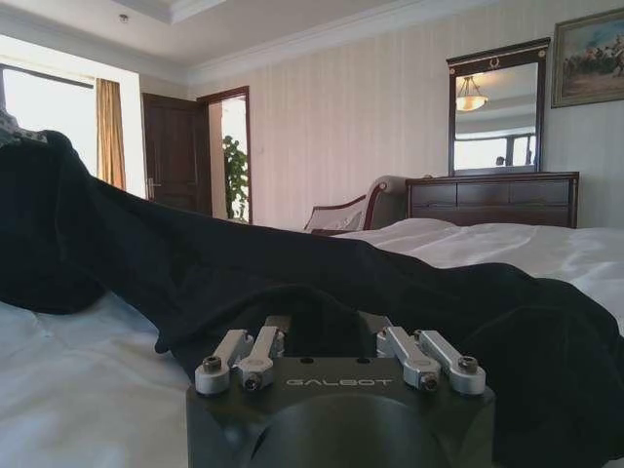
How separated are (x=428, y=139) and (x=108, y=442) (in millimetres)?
3467

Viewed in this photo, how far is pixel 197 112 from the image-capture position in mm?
4782

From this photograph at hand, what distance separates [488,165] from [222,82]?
3.191m

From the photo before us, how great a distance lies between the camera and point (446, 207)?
9.338 feet

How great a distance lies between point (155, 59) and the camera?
442.7cm

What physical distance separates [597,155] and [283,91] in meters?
2.903

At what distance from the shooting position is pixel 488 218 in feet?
8.789

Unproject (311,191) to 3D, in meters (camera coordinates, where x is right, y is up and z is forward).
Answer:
(0.034, 0.476, 4.030)

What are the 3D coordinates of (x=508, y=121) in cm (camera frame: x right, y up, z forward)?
(154.9, 89.4, 293.5)

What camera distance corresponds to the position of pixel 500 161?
2992 millimetres

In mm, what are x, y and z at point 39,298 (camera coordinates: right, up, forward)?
(-255, -59, 359)

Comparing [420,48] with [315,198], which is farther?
[315,198]

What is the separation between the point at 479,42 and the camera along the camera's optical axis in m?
3.028

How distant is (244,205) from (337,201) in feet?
4.471

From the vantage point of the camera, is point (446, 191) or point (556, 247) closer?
point (556, 247)

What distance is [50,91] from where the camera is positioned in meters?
4.365

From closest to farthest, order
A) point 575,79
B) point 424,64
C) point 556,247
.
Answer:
1. point 556,247
2. point 575,79
3. point 424,64

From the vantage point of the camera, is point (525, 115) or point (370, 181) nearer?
point (525, 115)

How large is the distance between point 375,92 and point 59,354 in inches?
143.71

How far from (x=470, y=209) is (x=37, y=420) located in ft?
9.463

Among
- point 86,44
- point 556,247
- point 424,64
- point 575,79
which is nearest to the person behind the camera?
point 556,247

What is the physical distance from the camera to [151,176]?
4.335 meters

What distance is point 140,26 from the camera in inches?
143.56
